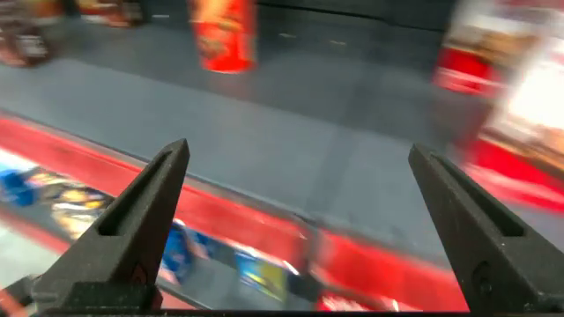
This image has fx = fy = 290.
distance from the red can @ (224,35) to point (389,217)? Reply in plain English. Best guess: 254 mm.
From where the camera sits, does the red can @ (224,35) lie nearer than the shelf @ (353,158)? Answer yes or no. no
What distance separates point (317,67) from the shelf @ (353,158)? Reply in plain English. Just about 160 mm.
